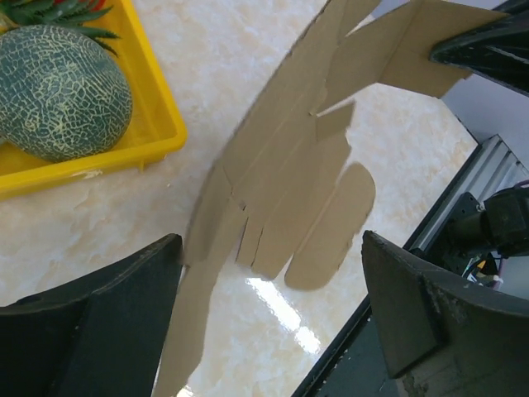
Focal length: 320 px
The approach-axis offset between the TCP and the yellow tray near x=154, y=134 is 23 cm.
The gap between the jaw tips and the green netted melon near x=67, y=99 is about 21 cm.
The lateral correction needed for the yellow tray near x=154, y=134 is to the left.
